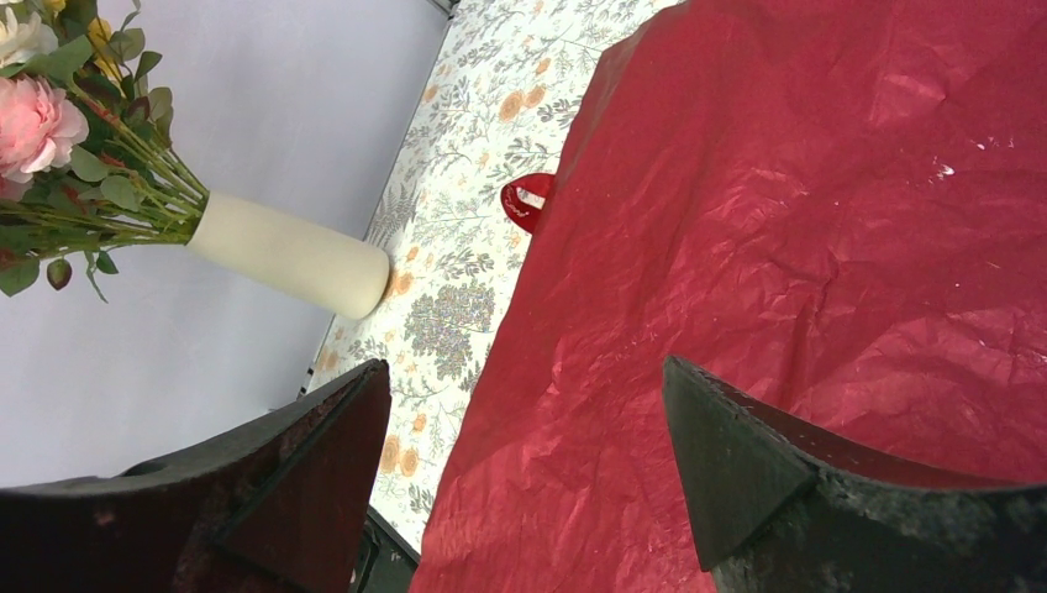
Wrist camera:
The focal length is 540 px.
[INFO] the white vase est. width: 8.3 cm
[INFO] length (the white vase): 21.1 cm
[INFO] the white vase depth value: 58.2 cm
